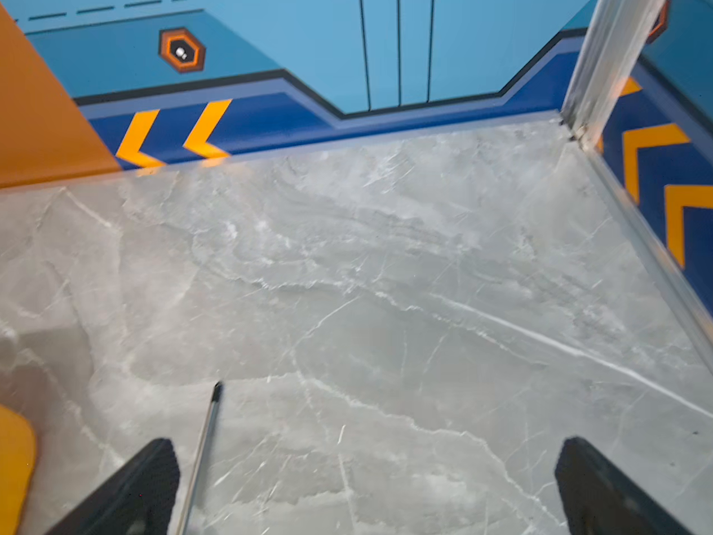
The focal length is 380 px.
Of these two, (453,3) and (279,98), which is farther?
(279,98)

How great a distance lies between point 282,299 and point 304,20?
256mm

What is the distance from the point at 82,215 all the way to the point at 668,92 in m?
0.61

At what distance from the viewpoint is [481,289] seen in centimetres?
32.8

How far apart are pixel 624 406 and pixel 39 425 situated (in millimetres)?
435

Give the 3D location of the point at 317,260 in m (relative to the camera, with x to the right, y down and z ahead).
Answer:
(-0.036, -0.007, 0.364)

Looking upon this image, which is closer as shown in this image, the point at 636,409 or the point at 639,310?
the point at 636,409

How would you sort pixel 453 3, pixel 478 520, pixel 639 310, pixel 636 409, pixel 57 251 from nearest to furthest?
pixel 478 520 → pixel 636 409 → pixel 639 310 → pixel 453 3 → pixel 57 251

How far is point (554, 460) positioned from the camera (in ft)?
0.84

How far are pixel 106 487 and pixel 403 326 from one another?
253 mm

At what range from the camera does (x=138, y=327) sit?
13.63 inches

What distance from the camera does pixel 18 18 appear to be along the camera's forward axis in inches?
13.75

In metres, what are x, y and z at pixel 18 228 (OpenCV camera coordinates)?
(-0.360, -0.040, 0.424)

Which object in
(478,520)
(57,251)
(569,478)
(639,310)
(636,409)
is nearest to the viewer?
(569,478)

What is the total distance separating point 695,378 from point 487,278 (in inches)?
6.38

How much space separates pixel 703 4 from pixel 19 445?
24.25 inches

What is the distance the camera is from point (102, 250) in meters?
0.40

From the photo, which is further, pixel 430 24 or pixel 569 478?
pixel 430 24

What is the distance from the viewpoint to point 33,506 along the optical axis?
0.28 m

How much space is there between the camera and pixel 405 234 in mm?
368

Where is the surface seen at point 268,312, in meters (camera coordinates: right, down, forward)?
(-0.076, 0.035, 0.340)

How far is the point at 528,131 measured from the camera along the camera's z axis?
0.43 metres

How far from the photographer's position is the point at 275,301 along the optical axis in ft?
1.13
